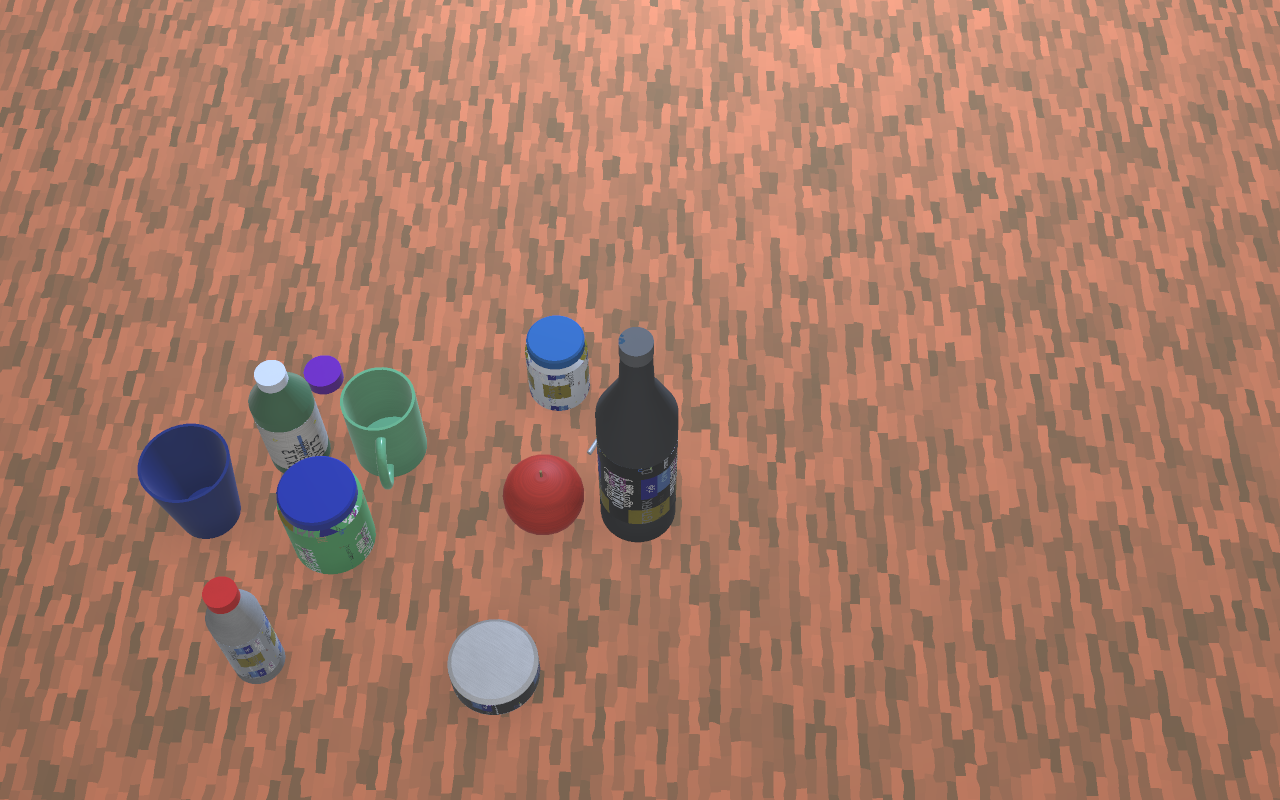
Identify whichever of the bottle seen at (637, 445) and the mug seen at (382, 408) lies farther from the camera.
The mug is deeper.
Can you tell how far the surface at (406, 393) is from the camera (cm)?
148 cm from the camera.
how about the jar seen at (557, 363), is it farther than 85 cm from the camera
Return a boolean.
true
Distance, the jar seen at (557, 363) to the bottle seen at (637, 445) (cm)?
Somewhere around 20 cm.
Distance of the surface at (1135, 182) from the lens (cm)?
It's about 171 cm away.
Depth to the surface at (926, 427), please. (Unit: cm)
The surface at (926, 427) sits about 153 cm away.
depth from camera for the surface at (248, 77)
(Unit: cm)
About 180 cm.
